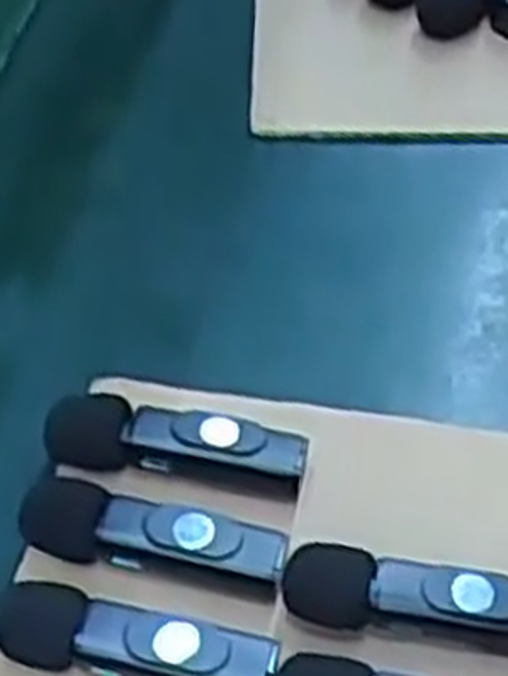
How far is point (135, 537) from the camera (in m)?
0.310
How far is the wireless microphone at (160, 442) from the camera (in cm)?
33.7
